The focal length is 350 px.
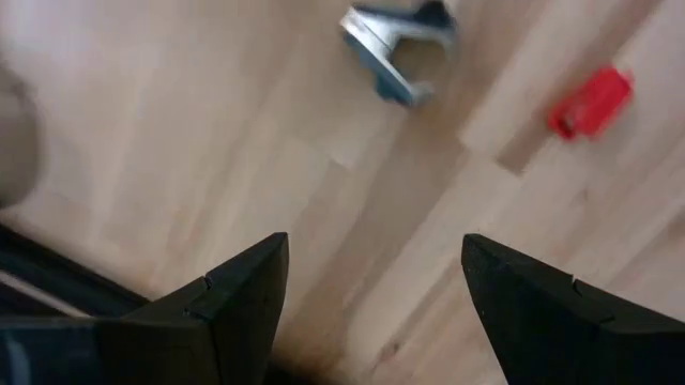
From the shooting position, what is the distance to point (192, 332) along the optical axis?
0.055 metres

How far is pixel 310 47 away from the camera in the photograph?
0.634 ft

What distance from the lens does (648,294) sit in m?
0.220

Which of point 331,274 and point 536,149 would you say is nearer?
point 536,149

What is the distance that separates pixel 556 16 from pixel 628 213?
4.82 inches

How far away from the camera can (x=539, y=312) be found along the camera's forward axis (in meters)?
0.069

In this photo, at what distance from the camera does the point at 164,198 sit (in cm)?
23.7

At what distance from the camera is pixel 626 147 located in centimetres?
19.2

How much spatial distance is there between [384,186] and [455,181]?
43mm

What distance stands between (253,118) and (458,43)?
0.408 feet

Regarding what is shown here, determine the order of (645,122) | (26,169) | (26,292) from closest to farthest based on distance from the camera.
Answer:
(645,122) < (26,169) < (26,292)

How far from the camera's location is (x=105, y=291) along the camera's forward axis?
0.262 m

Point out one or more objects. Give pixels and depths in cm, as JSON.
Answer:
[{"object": "small red stapler", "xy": [591, 102], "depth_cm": 16.9}, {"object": "blue-grey staple remover", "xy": [376, 37], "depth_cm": 17.2}]

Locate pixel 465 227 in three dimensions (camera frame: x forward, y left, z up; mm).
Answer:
(219, -76, -20)

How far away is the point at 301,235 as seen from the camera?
23.5 cm

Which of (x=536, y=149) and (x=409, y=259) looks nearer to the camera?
(x=536, y=149)

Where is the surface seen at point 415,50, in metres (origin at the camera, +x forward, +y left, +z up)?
(0.187, -0.038, 0.079)

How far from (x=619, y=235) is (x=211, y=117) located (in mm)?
260
